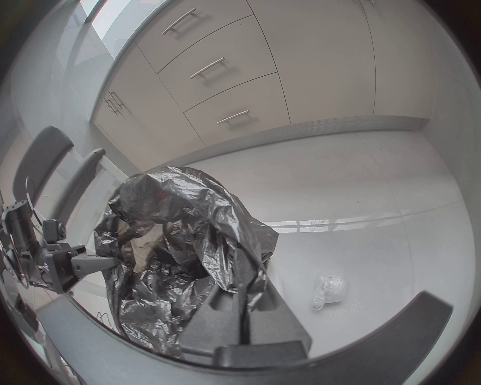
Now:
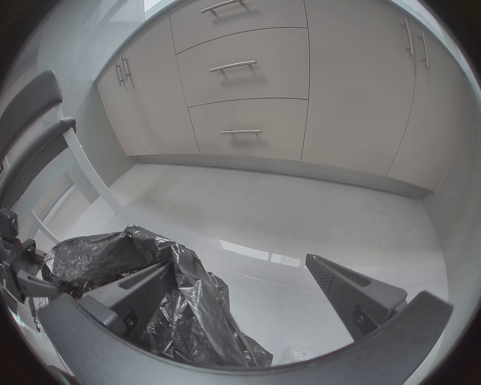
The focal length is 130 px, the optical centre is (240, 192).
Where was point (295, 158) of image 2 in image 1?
[286, 123]
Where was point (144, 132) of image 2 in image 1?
[152, 146]
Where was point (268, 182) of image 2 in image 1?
[271, 151]
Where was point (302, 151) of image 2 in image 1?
[289, 116]
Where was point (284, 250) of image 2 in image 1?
[296, 199]
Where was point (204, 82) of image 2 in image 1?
[189, 88]
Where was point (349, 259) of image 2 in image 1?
[355, 194]
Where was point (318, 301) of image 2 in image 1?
[334, 233]
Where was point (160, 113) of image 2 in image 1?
[161, 125]
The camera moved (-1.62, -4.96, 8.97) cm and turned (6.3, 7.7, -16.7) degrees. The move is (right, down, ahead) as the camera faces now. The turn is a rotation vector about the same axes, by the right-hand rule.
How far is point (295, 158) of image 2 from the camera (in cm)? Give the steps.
Match in image 1: (286, 123)
Lens distortion: too large to triangulate
Estimated depth ≈ 46.7 cm
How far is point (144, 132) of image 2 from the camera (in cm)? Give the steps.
Match in image 1: (152, 146)
Lens distortion: too large to triangulate
Estimated depth ≈ 61.7 cm
